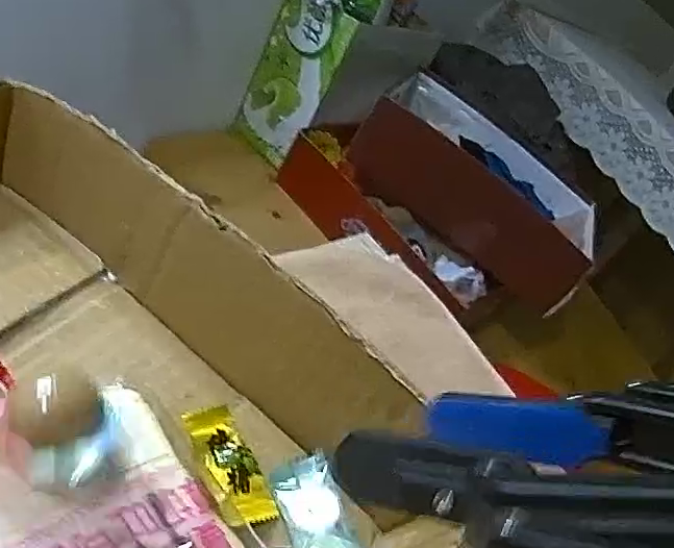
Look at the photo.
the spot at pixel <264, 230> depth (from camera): 757 mm.
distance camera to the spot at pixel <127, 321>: 258 mm.
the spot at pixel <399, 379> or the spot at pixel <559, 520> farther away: The spot at pixel <399, 379>.
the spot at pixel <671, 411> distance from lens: 158 mm.
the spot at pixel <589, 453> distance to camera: 172 mm.
